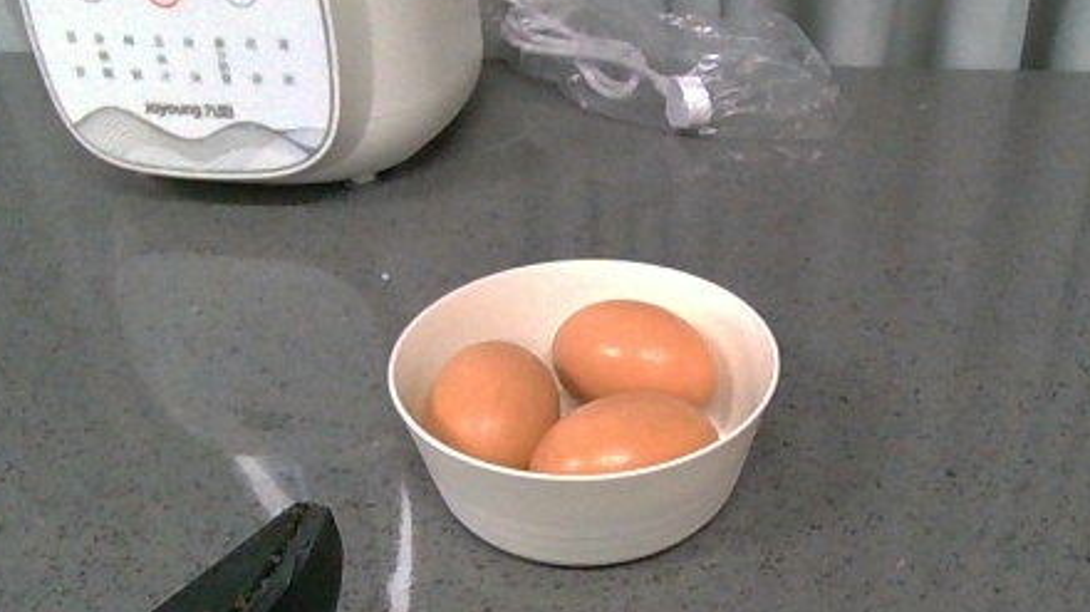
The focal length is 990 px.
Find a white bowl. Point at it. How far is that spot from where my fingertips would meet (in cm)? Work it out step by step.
Where the fingertips would meet: pixel (718, 531), depth ≈ 10.0 cm
White bowl: pixel (543, 519), depth ≈ 26.9 cm
Ahead = object depth − fingertip depth = 26.9 − 10.0 = 16.9 cm
Right of the fingertips ≈ -3.4 cm
Down from the fingertips ≈ 3.5 cm
Distance = √(ahead² + right² + down²) = √(16.9² + (-3.4)² + 3.5²) = 17.6 cm
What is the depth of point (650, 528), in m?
0.279
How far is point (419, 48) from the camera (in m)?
0.494
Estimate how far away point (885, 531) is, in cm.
30.2
